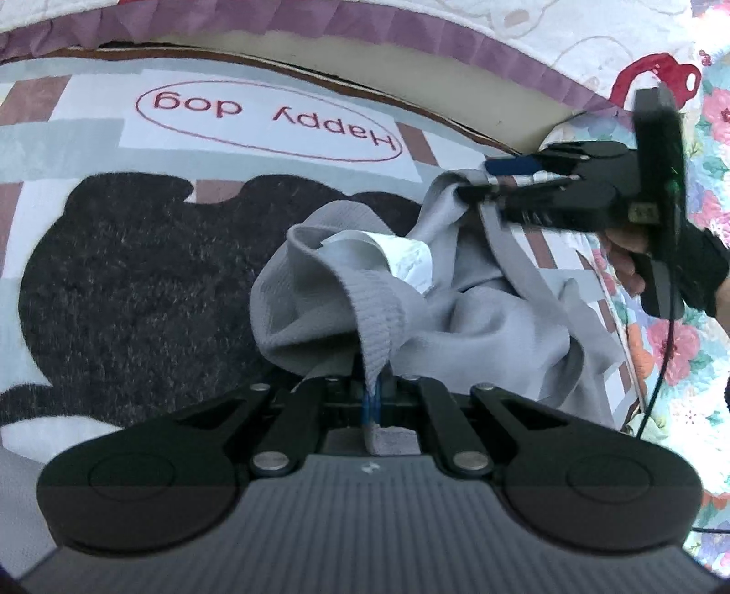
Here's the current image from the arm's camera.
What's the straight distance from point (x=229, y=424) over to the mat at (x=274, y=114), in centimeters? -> approx 28.0 cm
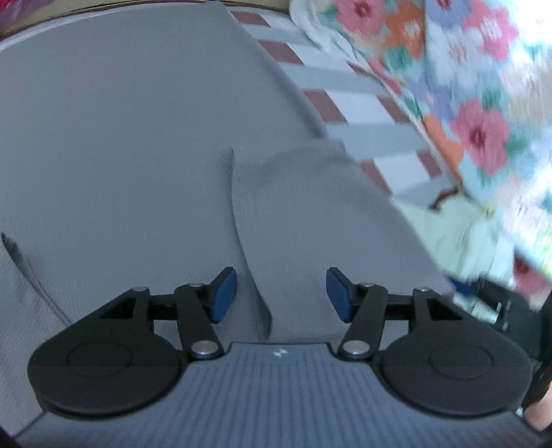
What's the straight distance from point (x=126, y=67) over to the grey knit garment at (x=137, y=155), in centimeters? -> approx 14.6 cm
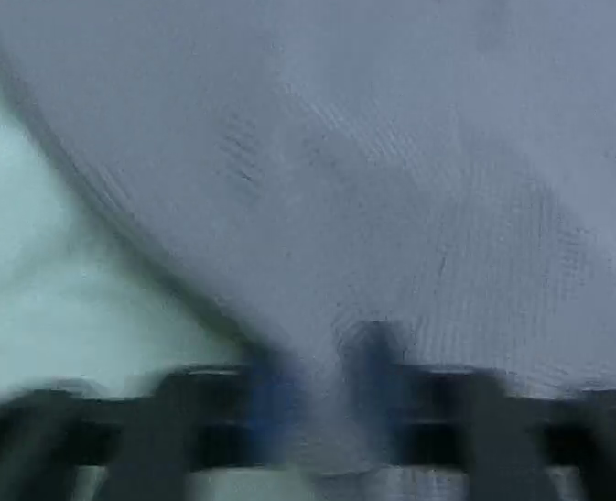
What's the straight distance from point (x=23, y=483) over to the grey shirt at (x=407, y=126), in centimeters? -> approx 17.7 cm
